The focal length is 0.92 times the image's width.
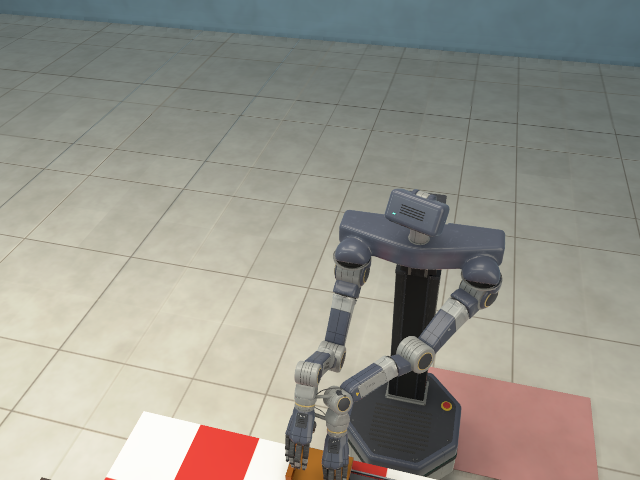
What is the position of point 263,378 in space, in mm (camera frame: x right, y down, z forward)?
(-294, 720, 3076)

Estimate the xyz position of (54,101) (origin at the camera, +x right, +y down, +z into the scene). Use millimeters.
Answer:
(-2515, -1312, 5606)

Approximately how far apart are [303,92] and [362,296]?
9.171 ft

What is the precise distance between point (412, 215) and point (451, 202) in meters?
2.571

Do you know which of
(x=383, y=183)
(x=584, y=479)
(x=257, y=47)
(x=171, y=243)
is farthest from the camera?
(x=257, y=47)

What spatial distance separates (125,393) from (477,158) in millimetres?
3149

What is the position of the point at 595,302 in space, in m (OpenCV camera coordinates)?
(1.611, 0.365, 3.460)

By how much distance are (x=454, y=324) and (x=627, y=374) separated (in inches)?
68.33

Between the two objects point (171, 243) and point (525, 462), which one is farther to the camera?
point (171, 243)

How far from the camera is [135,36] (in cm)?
687.9

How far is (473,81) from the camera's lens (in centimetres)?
579.7

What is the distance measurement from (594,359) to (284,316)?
169.4 centimetres

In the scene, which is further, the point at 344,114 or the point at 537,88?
the point at 537,88

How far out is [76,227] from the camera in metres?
4.093

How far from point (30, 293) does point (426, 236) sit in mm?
2732

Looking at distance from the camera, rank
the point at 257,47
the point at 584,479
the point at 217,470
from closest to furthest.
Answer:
the point at 217,470 → the point at 584,479 → the point at 257,47

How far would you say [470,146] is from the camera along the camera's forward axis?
4.846 m

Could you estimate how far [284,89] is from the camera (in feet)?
18.788

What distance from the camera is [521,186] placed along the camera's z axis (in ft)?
14.405

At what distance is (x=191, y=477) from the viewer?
184.2 cm

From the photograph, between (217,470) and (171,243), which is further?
(171,243)

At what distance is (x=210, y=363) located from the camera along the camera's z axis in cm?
315.8

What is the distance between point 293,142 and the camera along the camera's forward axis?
4942mm
